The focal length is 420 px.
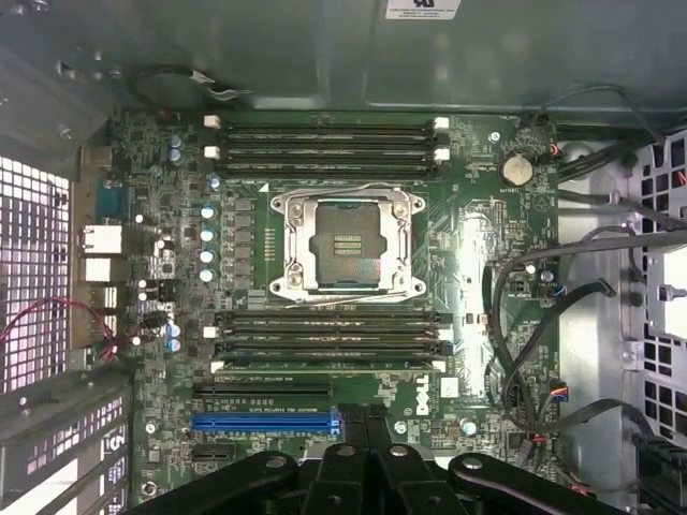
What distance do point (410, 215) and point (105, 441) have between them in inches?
9.23

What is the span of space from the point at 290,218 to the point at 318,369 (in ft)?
0.34

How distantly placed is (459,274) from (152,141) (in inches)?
8.96

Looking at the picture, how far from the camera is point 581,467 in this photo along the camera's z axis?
0.29 m

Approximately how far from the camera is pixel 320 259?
282mm

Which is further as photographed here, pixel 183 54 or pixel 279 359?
pixel 279 359

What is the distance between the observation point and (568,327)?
0.989ft

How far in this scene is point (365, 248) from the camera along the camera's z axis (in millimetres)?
283

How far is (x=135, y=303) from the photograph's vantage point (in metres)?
0.28

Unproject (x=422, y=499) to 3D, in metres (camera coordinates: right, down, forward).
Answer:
(0.015, 0.045, 0.080)

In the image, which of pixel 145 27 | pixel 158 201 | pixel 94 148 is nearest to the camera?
pixel 145 27

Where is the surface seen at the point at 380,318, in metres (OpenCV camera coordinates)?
(0.025, 0.037, 0.282)

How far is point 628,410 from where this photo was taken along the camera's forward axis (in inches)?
11.43

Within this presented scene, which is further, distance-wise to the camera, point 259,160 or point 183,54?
point 259,160

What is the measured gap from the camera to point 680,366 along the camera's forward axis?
26.3 cm

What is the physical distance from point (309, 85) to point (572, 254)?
188mm

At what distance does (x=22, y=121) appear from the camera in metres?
0.19
